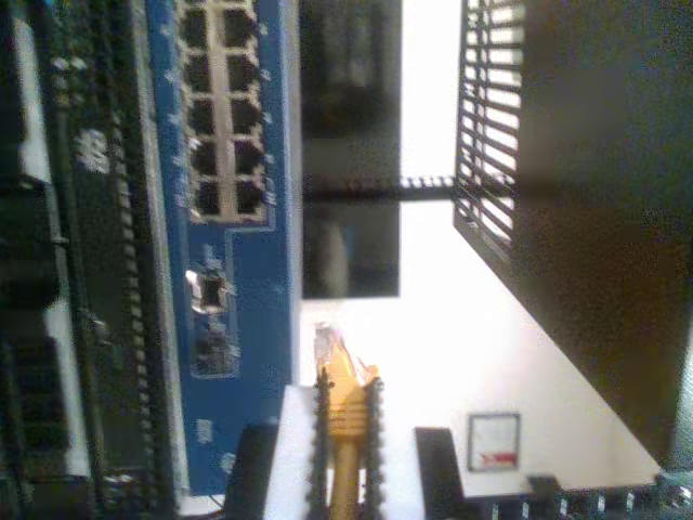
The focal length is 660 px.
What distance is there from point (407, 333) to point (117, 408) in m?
0.582

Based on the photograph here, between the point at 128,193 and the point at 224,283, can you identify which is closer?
the point at 128,193

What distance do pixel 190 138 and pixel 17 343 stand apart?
0.300 feet

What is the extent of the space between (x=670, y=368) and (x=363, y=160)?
1.683 feet

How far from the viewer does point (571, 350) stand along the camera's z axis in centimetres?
38.1

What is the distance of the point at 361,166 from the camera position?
2.484 feet

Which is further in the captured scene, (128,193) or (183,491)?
(183,491)

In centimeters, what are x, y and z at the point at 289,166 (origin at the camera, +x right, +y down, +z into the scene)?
(-2.3, -3.2, 23.2)

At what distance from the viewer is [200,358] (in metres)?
0.248

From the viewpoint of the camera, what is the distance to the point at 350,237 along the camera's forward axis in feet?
2.526

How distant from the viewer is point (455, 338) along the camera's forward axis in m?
0.811

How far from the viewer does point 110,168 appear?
214 millimetres

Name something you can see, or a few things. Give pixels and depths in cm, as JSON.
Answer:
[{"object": "blue network switch", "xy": [221, 271], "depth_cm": 23.9}]

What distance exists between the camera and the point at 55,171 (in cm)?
21.3

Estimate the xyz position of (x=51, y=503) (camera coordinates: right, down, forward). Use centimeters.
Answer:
(-11.3, 9.2, 24.8)

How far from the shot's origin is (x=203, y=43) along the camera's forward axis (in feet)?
0.707

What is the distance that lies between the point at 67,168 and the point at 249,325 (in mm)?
83

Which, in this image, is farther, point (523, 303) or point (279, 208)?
point (523, 303)
